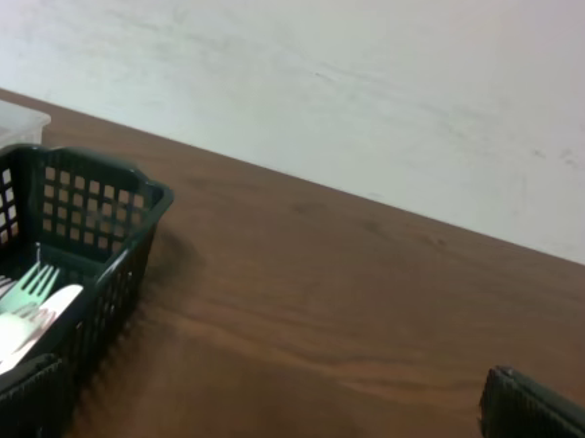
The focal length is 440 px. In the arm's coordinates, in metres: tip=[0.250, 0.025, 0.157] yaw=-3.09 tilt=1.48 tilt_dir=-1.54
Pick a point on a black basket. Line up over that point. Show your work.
Black basket: at (77, 210)
Going straight down, the gripper lands: below the image
Offset right in the image ≈ -0.137 m
Offset up in the image ≈ 0.241 m
Image right, in the arm's axes = (cos(yaw), sin(yaw)) = (cos(-3.09), sin(-3.09)) = (-0.999, -0.052)
Image up, in the arm's axes = (-sin(yaw), cos(yaw)) = (0.052, -0.999)
Move = offset right * image right + offset up * image up = -0.137 * (-0.999, -0.052) + 0.241 * (0.052, -0.999) = (0.149, -0.234) m
Target = tip + move = (0.250, 0.025) + (0.149, -0.234) = (0.399, -0.209) m
Distance to move = sqrt(0.149^2 + (-0.234)^2) = 0.277 m
Lined up before the move (within 0.02 m)? 0.277 >= 0.02, so no
